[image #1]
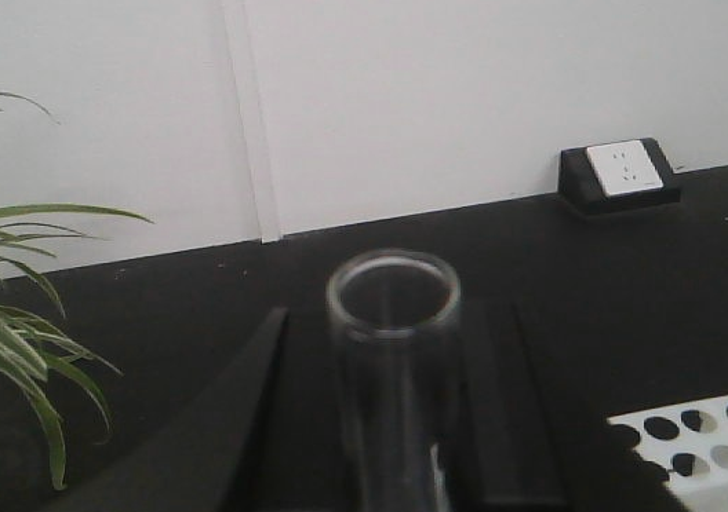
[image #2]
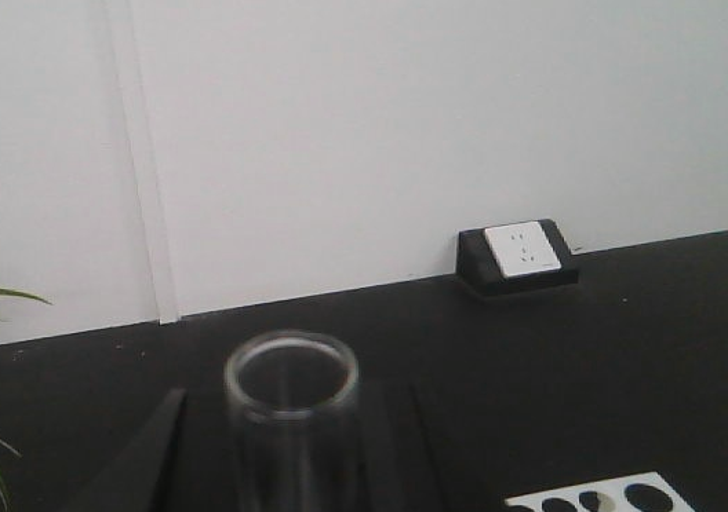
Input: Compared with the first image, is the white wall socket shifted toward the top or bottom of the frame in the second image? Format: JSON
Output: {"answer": "bottom"}
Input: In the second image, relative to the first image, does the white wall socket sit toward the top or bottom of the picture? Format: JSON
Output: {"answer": "bottom"}
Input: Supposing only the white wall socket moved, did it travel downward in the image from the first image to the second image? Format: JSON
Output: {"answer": "yes"}
